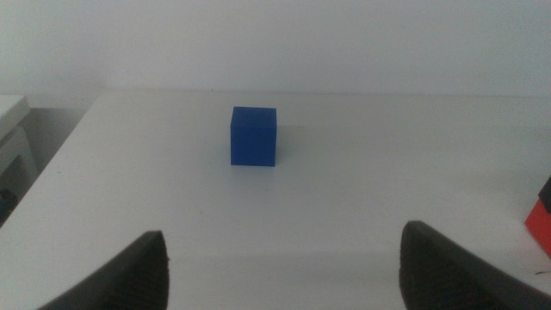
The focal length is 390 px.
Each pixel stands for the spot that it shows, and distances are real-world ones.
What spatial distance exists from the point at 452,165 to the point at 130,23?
470 mm

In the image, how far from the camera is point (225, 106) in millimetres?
578

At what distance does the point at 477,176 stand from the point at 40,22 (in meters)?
0.606

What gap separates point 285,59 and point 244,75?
0.219 feet

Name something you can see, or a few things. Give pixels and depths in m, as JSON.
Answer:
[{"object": "blue cube", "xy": [254, 136], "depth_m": 0.415}]

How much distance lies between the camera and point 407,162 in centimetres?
46.3

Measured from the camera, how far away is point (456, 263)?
0.291 ft

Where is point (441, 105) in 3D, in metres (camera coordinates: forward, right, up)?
(0.620, 0.263, 0.079)

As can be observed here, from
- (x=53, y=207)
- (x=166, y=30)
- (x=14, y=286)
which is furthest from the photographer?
(x=166, y=30)

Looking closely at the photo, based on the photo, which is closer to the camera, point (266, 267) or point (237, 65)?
point (266, 267)

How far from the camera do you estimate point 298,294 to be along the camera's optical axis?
0.293 meters

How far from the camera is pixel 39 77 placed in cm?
59.1

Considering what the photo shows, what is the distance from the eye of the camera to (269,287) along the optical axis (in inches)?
11.72

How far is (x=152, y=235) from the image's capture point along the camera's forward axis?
0.112 m

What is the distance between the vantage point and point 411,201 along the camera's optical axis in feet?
1.309

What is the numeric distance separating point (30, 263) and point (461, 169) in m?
0.439

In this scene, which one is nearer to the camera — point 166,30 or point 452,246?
point 452,246

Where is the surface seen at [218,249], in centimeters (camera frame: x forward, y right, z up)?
(33.0, -4.8, -8.0)
